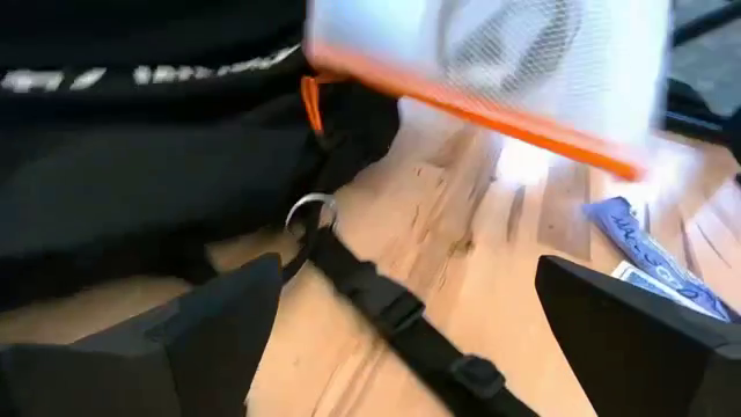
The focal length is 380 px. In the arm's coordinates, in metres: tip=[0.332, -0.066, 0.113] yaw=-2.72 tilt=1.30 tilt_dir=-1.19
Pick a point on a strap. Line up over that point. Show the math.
Strap: pixel (382, 302)
Where the gripper would land: below the image
Gap right in the image ≈ 0.009 m
Gap up in the image ≈ 0.073 m
Image right, in the arm's axes = (cos(yaw), sin(yaw)) = (cos(-2.72), sin(-2.72)) = (-0.912, -0.409)
Image up, in the arm's axes = (-sin(yaw), cos(yaw)) = (0.409, -0.912)
Move = gap right × image right + gap up × image up = 0.009 × (-0.912, -0.409) + 0.073 × (0.409, -0.912) = (0.022, -0.070) m
New position = tip + move = (0.332, -0.066) + (0.022, -0.070) = (0.354, -0.136) m
Length of the move = √(0.022² + (-0.070)²) = 0.073 m
Lined up to begin with (within 0.02 m)? 0.073 ≥ 0.02, so no
